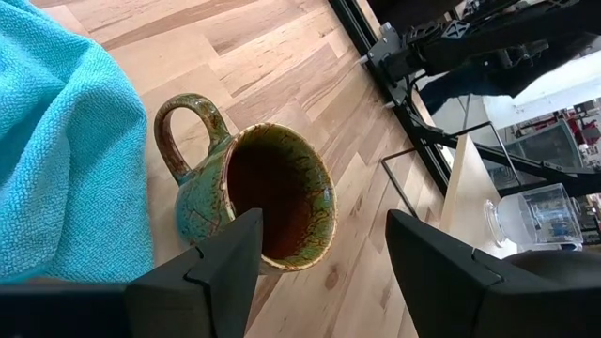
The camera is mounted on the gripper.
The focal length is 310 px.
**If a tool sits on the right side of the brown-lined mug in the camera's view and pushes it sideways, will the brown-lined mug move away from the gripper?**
yes

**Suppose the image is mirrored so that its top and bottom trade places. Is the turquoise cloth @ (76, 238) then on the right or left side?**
left

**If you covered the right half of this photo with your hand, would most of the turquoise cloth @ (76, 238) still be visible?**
yes

